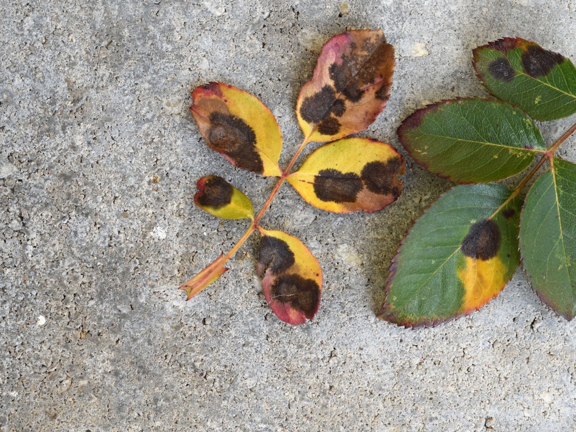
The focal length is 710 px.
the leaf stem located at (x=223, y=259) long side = 2.1 inches
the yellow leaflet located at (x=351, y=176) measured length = 1.2 inches
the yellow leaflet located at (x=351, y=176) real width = 0.8 inches
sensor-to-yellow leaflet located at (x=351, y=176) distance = 7.5 inches
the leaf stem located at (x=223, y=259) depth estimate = 7.6 inches
